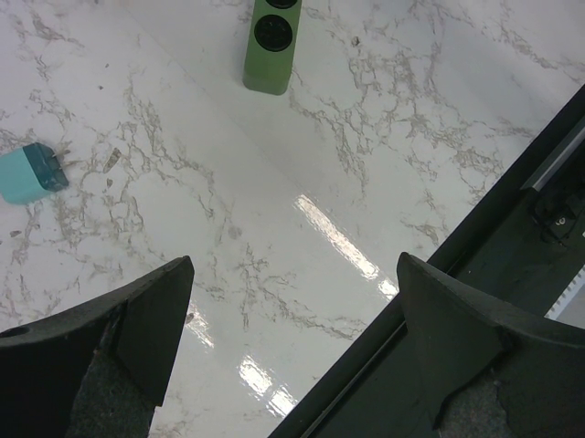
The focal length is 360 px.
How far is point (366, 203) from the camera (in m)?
0.384
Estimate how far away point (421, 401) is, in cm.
37.9
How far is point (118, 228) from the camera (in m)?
0.337
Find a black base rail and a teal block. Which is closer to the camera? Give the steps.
Black base rail: pixel (512, 182), depth ~ 42.4 cm
Teal block: pixel (27, 173), depth ~ 30.1 cm
Comparison: 30.1 < 42.4
Answer: teal block
